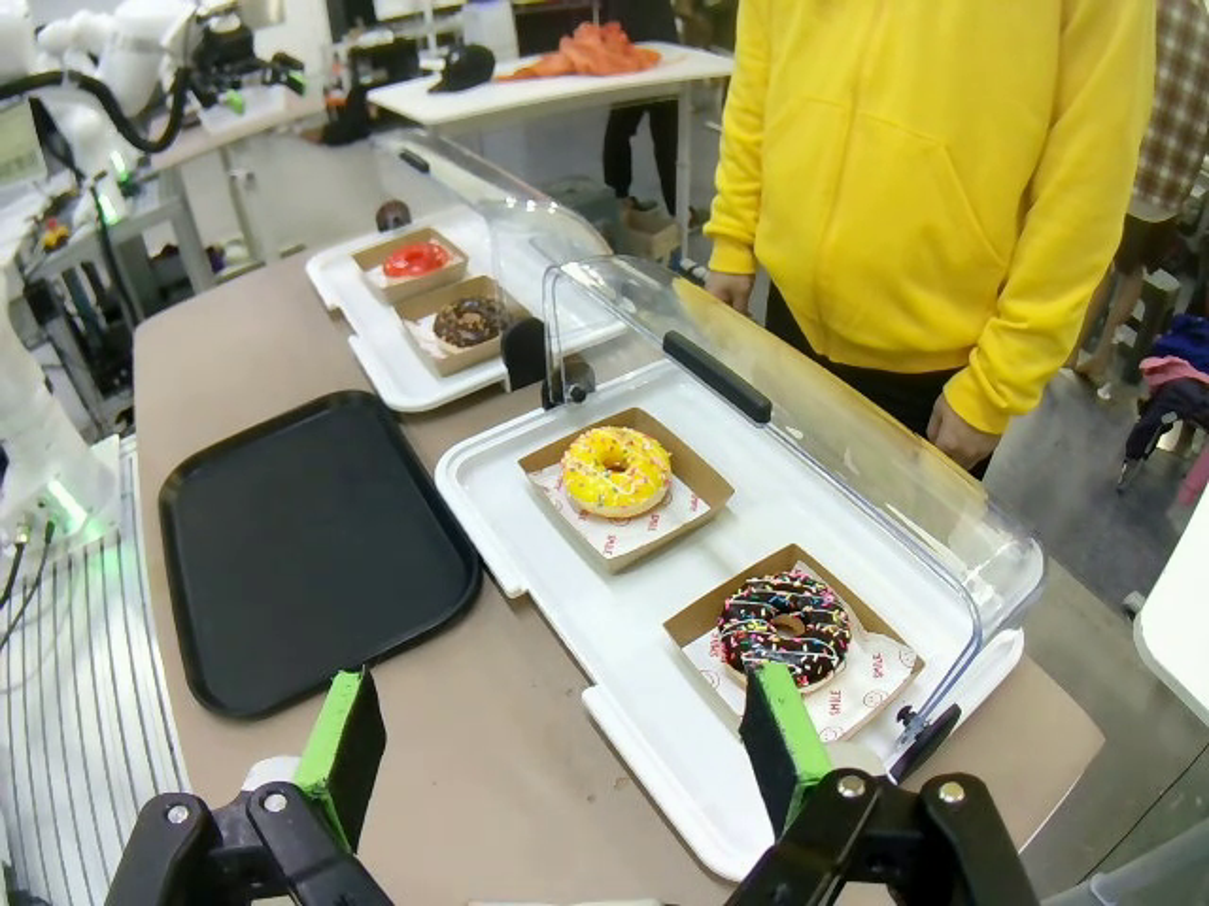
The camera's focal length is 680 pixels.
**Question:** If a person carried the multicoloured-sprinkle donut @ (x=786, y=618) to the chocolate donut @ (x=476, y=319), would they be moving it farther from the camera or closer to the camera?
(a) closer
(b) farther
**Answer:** (b)

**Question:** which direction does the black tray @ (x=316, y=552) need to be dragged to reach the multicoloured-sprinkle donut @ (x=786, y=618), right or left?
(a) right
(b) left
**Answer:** (a)

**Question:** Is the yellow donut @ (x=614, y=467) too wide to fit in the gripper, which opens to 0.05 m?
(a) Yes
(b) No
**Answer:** (a)

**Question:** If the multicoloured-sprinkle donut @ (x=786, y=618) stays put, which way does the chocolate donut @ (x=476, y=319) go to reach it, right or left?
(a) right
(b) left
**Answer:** (a)

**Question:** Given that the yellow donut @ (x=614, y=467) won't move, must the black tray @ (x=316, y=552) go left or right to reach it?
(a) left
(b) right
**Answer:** (b)

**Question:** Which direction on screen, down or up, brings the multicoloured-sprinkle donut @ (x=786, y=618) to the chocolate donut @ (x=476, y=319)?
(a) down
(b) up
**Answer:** (b)

